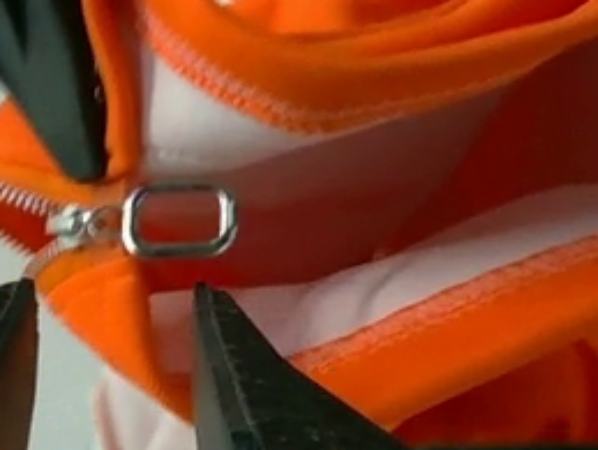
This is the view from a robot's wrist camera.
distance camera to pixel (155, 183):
19 centimeters
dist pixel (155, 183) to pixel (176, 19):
3 centimeters
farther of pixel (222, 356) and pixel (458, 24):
pixel (458, 24)
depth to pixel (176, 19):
17 centimeters
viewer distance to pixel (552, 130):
32 centimeters
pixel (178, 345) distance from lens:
19 centimeters
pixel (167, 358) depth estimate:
18 centimeters
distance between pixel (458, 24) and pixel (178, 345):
8 centimeters
